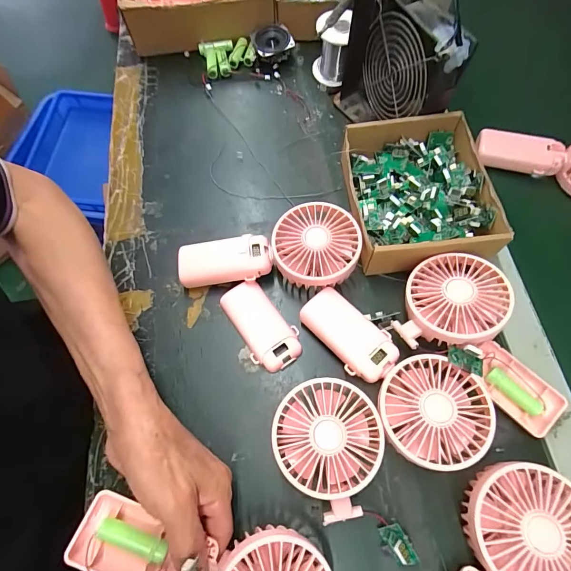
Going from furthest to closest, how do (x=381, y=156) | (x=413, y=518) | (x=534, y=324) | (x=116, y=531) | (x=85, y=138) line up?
(x=85, y=138) > (x=381, y=156) > (x=534, y=324) > (x=413, y=518) > (x=116, y=531)

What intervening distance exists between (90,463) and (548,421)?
403 millimetres

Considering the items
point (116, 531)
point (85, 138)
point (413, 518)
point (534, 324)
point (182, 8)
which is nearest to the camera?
point (116, 531)

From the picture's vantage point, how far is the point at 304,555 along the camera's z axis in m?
0.255

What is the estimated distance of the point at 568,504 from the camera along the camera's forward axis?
0.263 m

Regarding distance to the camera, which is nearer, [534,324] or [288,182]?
[534,324]

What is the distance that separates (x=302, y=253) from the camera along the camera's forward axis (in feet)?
1.156

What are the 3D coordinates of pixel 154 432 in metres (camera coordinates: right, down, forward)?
(-0.089, 0.100, 0.245)

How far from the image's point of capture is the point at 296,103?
0.487 metres

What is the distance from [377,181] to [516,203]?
20.8 cm

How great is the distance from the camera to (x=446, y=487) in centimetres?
31.2

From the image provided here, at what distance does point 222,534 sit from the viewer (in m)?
0.267

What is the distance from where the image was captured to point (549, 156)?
1.357 ft

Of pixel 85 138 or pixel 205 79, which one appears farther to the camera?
pixel 85 138

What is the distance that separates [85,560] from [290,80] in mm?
563

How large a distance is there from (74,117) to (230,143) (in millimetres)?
825

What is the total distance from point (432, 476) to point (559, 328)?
0.330 meters

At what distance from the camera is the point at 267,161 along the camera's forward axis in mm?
448

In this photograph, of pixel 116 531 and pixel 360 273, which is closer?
pixel 116 531

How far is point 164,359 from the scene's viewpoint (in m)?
0.360

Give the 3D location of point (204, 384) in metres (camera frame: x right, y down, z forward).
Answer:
(-0.079, 0.097, 0.350)

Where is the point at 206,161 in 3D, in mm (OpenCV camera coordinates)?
(-99, -156, 450)

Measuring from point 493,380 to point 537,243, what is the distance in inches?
9.54
